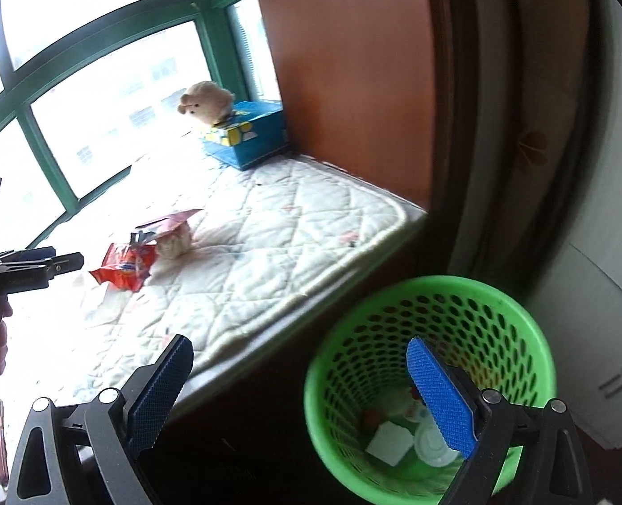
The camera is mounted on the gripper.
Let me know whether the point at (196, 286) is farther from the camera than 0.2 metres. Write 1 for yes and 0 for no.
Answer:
1
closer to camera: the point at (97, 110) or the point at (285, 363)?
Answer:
the point at (285, 363)
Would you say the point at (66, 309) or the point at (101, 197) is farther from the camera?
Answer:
the point at (101, 197)
